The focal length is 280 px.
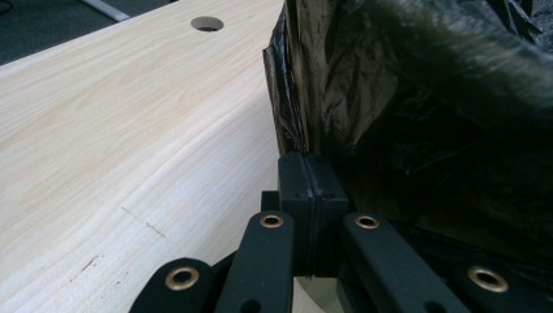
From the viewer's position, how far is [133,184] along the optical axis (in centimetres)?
24.1

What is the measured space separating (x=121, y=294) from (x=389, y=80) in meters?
0.208

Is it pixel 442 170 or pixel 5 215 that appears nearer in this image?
pixel 442 170

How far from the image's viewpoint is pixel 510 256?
7.5 centimetres

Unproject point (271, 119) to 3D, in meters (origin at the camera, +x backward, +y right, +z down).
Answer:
(-0.318, -0.005, -0.042)

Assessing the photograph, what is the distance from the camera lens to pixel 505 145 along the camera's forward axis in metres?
0.069

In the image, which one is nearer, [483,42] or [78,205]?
[483,42]

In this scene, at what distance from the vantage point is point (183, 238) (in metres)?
0.218

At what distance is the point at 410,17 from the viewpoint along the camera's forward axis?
77 mm

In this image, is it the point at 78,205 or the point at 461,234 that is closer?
the point at 461,234

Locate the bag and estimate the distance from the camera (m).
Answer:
[416,118], 0.081 m

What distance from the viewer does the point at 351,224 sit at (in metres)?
0.071

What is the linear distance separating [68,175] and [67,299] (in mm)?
103

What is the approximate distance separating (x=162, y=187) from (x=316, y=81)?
0.592 ft

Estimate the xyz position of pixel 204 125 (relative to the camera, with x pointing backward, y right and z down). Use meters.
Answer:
(-0.297, -0.076, -0.032)

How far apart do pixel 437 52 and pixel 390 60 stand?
1.2 cm

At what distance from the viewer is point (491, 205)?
76 mm

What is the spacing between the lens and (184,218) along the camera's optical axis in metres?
0.229
